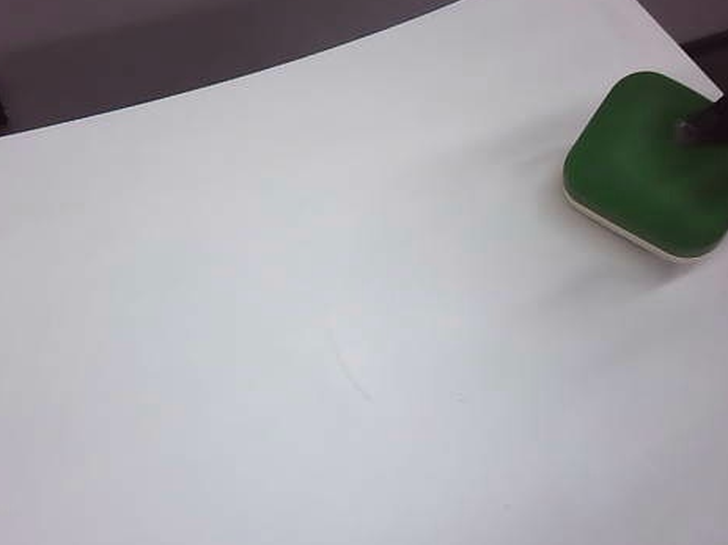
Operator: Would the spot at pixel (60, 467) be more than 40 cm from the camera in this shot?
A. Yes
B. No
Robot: B.
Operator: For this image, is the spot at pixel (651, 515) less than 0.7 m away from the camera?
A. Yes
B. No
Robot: A.
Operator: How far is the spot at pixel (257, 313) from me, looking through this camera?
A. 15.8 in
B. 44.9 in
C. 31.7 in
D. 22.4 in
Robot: A.
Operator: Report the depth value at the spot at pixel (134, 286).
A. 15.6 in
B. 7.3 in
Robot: A.
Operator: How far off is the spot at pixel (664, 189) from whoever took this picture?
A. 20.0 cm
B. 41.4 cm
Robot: B.
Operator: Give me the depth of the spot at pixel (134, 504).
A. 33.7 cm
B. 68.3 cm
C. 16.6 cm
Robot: A.
